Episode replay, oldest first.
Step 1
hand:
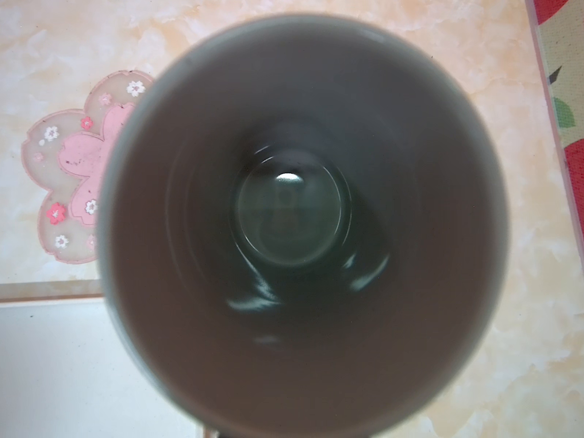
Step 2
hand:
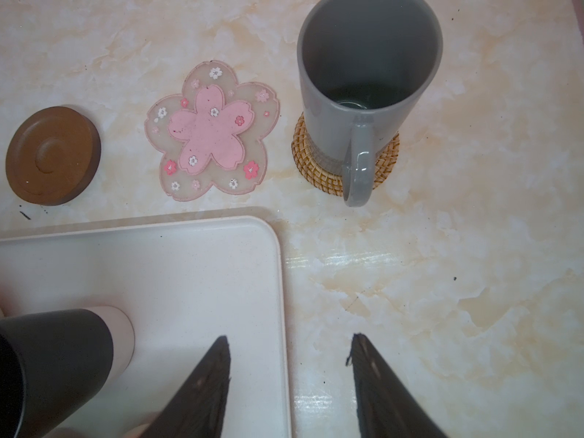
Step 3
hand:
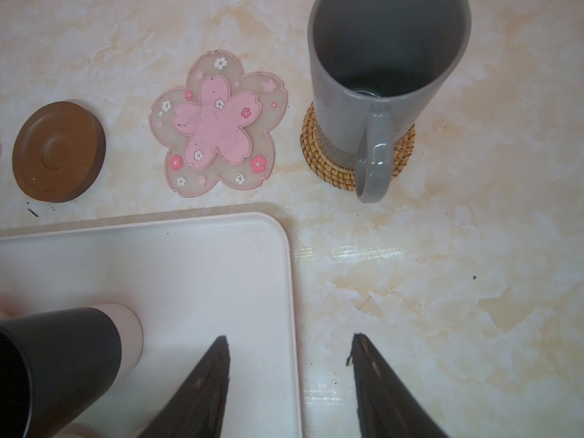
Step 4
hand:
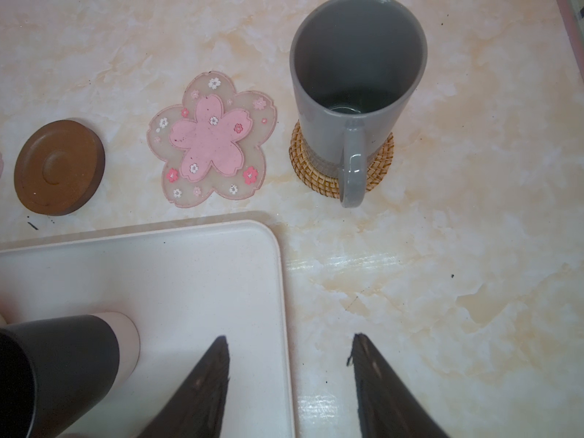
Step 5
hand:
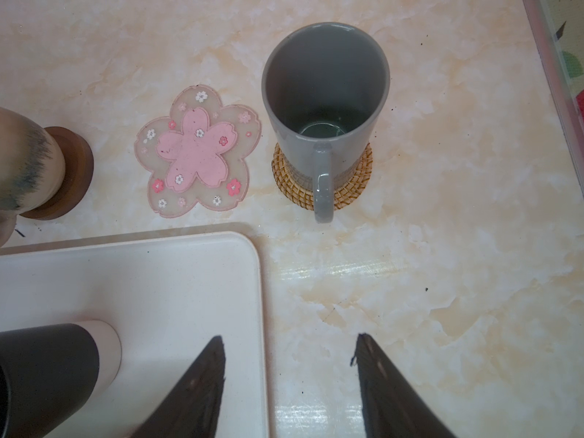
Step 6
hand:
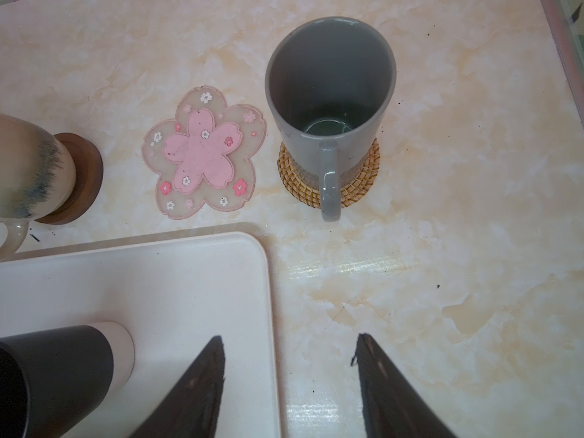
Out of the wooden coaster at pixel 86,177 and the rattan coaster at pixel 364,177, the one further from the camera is the wooden coaster.
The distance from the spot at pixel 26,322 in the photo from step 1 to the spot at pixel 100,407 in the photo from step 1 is 7.8 cm.
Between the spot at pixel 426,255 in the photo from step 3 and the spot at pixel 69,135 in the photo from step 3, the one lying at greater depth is the spot at pixel 69,135 in the photo from step 3.
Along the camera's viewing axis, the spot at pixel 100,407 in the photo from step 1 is 17.4 cm out.
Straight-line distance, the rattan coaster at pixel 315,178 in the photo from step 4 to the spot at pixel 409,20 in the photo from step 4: 14.0 cm.
